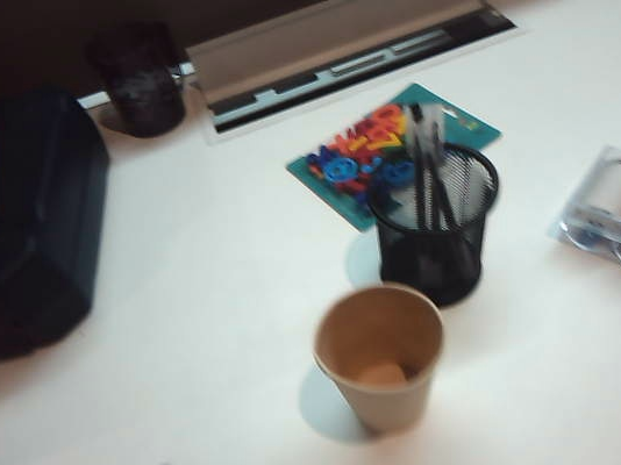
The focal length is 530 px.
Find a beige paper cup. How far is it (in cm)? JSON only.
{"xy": [379, 355], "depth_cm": 37.6}
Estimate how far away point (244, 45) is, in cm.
62.6
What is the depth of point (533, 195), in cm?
46.8
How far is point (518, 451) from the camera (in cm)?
34.3
